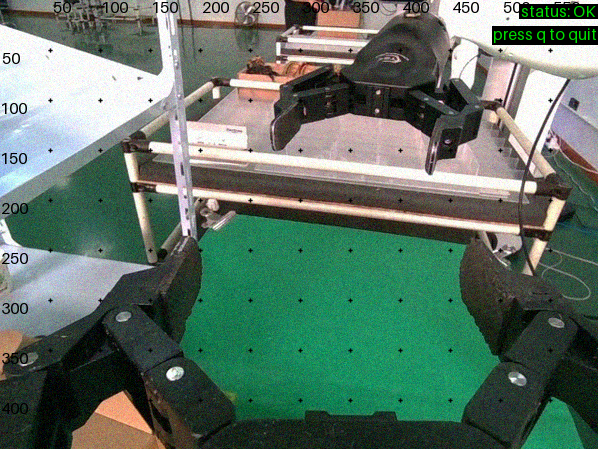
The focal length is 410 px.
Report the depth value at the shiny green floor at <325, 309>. around 65.2 centimeters
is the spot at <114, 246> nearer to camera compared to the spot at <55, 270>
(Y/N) N
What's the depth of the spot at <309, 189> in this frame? around 102.4 centimeters
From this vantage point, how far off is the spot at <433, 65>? around 30.1 centimeters
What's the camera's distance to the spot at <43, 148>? around 44.7 centimeters
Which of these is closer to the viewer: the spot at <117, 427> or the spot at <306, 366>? the spot at <117, 427>
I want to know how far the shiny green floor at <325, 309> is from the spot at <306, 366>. around 11.5 centimeters
